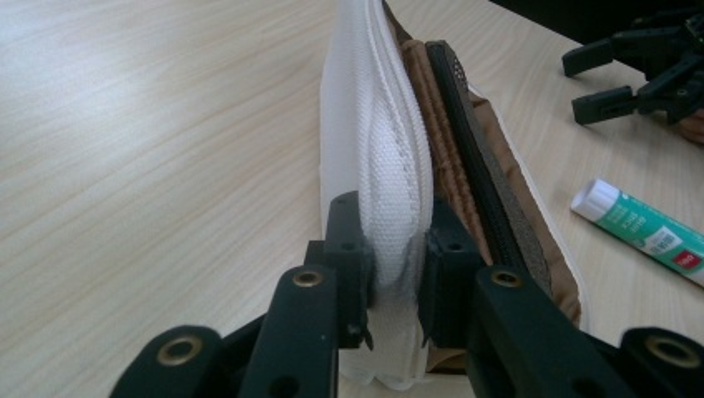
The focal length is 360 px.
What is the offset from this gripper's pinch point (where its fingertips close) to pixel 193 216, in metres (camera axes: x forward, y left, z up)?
(0.069, 0.090, -0.001)

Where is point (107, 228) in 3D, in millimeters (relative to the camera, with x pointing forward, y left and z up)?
(170, 117, -14)

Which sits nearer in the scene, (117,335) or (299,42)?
(117,335)

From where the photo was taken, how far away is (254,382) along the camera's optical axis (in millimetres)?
49

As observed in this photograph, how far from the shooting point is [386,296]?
0.092m

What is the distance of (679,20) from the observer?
0.977ft

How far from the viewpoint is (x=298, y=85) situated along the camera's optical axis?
0.262 meters

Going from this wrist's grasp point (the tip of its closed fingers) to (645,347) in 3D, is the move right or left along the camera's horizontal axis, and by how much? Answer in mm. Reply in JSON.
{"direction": "right", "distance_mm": 36}

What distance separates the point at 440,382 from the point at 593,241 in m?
0.144

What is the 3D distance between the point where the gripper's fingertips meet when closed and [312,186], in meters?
0.102

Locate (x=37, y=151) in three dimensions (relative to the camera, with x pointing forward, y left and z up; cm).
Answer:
(18.7, 16.5, 2.5)

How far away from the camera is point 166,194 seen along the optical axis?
7.36 inches

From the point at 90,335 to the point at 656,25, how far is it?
0.452m

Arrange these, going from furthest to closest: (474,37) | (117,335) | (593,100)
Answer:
1. (474,37)
2. (593,100)
3. (117,335)

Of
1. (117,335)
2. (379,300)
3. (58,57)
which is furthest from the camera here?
(58,57)

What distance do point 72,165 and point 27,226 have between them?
3.8 centimetres

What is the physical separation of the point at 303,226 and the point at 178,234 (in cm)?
6.1

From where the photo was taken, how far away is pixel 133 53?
0.816ft

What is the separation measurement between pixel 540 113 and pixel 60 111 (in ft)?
1.123

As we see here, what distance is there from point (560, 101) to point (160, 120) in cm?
32.3

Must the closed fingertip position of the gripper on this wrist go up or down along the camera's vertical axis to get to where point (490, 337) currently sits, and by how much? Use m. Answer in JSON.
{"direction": "down", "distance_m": 0.017}

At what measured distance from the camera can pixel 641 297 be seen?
206 millimetres

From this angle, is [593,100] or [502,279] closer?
[502,279]

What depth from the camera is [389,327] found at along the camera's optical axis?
9.6cm

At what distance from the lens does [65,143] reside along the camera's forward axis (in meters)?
0.193

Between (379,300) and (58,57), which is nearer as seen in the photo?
(379,300)

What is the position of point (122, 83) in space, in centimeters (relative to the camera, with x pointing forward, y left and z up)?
(22.9, 14.8, 7.4)
